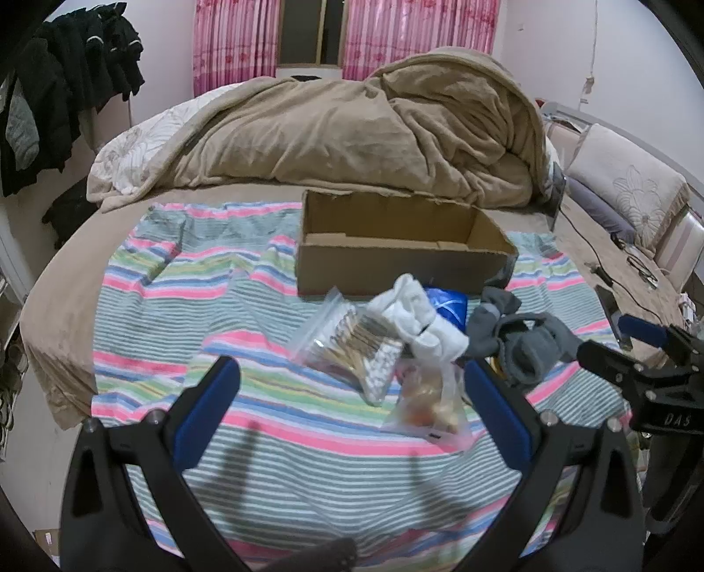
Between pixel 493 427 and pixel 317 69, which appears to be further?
pixel 317 69

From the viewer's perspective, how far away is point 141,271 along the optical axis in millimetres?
267

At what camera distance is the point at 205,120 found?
0.488m

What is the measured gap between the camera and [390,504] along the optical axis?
13.7cm

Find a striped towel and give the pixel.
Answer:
[211,308]

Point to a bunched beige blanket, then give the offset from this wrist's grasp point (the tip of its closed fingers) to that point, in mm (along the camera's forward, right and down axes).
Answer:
[352,128], offset (365, 5, -361)

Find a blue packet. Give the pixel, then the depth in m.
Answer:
(449,308), 0.264 m

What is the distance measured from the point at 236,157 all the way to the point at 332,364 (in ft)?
1.615

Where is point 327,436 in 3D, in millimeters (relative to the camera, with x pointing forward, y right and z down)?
(160, -15, 100)

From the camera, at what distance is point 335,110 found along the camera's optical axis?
0.510m

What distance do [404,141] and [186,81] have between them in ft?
9.213

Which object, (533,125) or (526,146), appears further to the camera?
(526,146)

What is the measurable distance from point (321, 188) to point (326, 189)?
0.034ft

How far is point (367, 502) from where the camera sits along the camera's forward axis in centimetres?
13.4

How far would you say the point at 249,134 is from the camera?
1.574 feet

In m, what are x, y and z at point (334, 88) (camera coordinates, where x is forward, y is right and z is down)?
(0.627, -0.046, -0.565)

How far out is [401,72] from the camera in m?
0.514

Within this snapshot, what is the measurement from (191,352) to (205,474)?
6.26 inches

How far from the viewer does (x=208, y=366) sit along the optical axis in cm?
17.5

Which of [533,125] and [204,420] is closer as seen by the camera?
[204,420]
